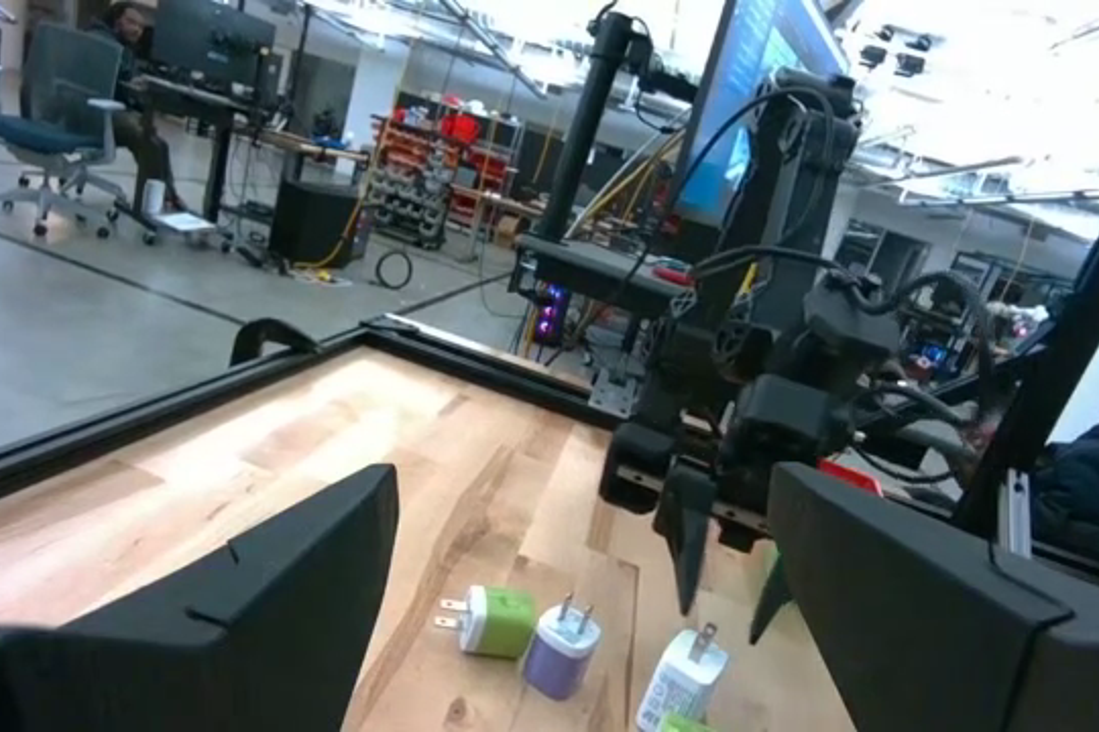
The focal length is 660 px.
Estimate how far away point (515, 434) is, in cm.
67.0
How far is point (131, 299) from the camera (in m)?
3.055
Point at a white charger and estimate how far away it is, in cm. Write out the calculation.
Position in the image: (692, 663)
Edge pixels: (655, 668), (711, 692)
Span in the image = √((711 − 655)² + (692 − 668)²) = 61 px
Real span ≈ 2.8 cm
Distance from the camera = focal length × real span ÷ span in the image = 660 × 2.8 ÷ 61 = 30.3 cm
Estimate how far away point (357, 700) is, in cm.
30.1
